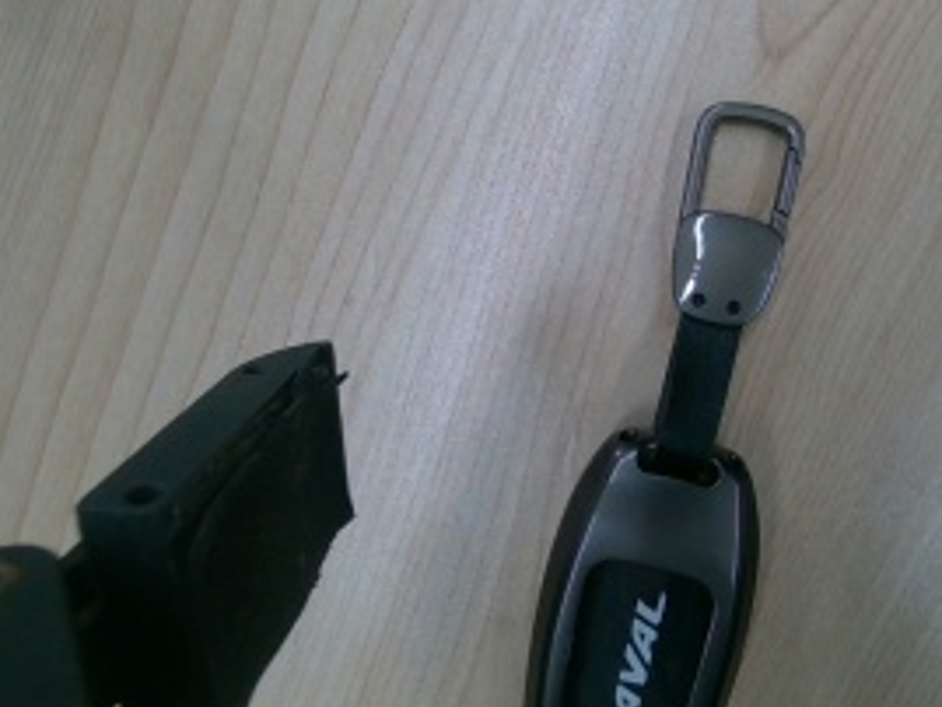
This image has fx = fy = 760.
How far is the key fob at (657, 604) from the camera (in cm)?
14.5
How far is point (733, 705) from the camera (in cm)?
16.5
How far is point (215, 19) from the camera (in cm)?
16.0
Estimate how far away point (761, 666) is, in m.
0.163
